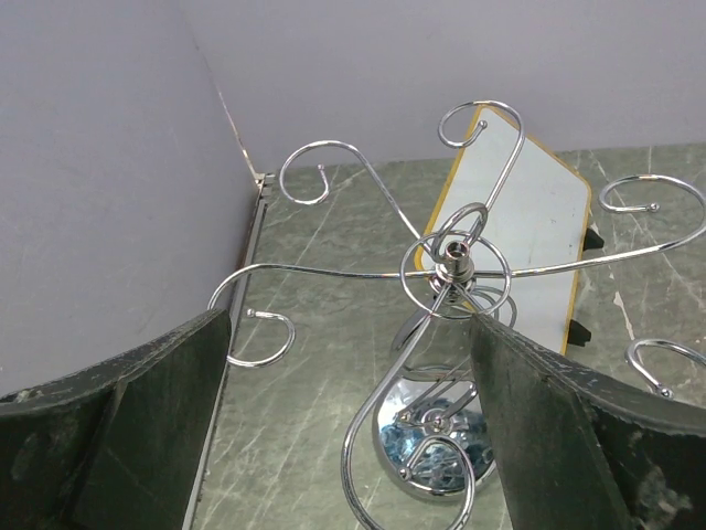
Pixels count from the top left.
distance camera to point column 46, row 375:
328 mm
measured depth of point column 230, row 489:
479 mm
extra depth of point column 32, row 242 over point column 39, row 449:
259 mm
distance camera to point column 479, row 495:
443 mm
point column 526, row 247 camera depth:
525 mm
